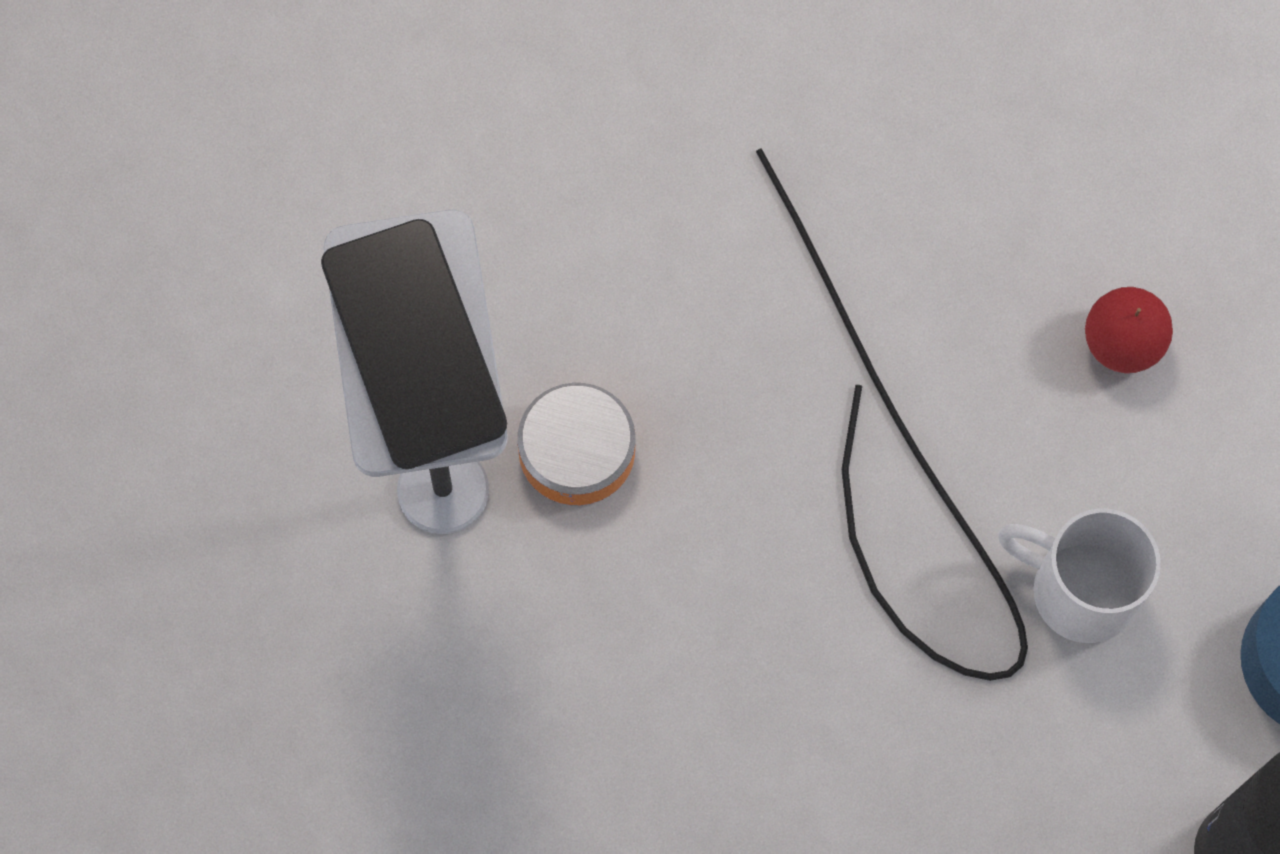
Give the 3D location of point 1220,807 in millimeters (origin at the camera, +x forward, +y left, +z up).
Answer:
(1750, -391, -256)

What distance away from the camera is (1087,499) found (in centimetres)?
188.8

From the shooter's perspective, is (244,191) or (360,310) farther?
(244,191)

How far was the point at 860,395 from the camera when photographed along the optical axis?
6.262 feet

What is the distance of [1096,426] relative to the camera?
1.91 meters

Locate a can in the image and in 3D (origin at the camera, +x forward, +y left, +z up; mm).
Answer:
[576, 443], at (1861, 45, -12)

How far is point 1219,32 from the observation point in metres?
2.02

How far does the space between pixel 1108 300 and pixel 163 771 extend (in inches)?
29.68

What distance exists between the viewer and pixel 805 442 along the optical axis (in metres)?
1.90

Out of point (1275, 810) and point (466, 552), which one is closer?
point (1275, 810)

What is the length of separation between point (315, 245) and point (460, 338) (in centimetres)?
39.0

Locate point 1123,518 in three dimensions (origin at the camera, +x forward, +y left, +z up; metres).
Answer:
(1.802, -0.335, -0.063)

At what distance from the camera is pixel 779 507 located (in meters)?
1.88

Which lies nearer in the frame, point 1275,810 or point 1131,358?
point 1275,810

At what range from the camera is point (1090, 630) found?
5.972 feet

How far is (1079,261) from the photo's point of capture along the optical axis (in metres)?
1.95

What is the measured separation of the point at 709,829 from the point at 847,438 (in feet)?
1.00

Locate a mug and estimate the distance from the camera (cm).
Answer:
[1089, 572], 186.5 cm

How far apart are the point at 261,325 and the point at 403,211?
0.454 feet
